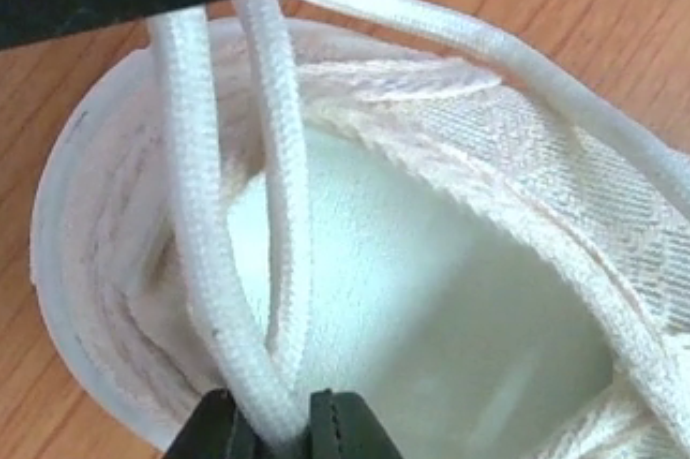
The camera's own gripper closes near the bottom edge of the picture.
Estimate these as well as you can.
Sideways, where's the sneaker at pixel (x=665, y=376) compared to the fingertips?
Options: 50 mm right | 50 mm left
Answer:
50 mm right
What's the forward offset of the sneaker at pixel (x=665, y=376) from the fingertips along the tool axis, in mm?
Answer:
15 mm
